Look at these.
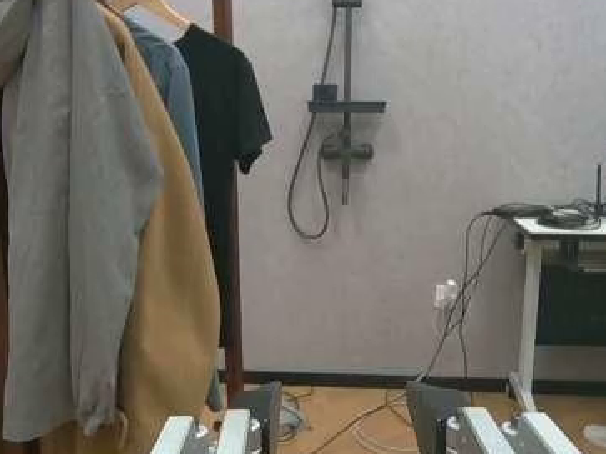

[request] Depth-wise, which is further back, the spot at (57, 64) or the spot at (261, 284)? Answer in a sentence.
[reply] Looking at the spot at (57, 64) and the spot at (261, 284), the one further back is the spot at (261, 284).
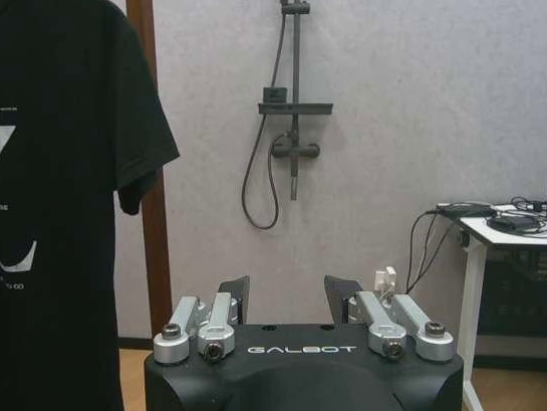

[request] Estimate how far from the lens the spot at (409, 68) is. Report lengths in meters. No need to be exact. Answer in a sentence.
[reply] The distance between the lens and the spot at (409, 68) is 1.4 meters.
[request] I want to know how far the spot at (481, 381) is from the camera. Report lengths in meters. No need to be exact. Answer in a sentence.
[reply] The depth of the spot at (481, 381) is 1.6 meters.
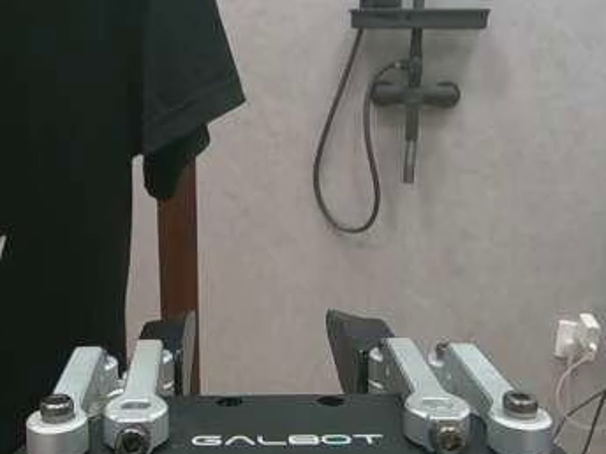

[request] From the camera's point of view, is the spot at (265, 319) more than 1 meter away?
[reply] yes
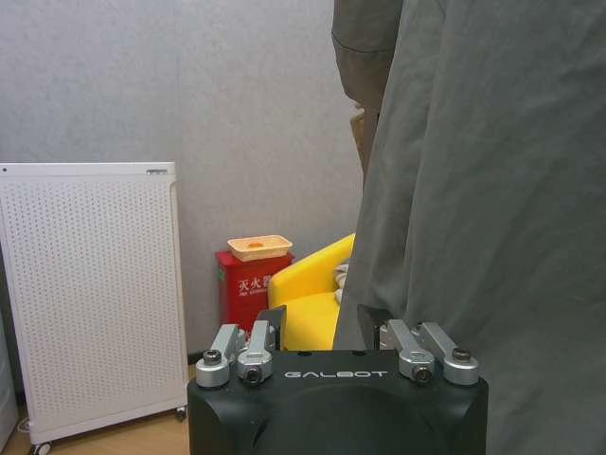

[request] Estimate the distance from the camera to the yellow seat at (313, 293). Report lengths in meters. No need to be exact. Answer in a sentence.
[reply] Measured from the camera, the yellow seat at (313, 293) is 1.7 meters away.
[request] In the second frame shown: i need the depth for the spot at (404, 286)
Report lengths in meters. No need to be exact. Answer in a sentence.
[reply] Seen from the camera, the spot at (404, 286) lies at a depth of 1.6 meters.
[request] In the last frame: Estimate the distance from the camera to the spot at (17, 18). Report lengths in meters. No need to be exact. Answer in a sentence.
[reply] Relative to the camera, the spot at (17, 18) sits at a depth of 1.3 meters.
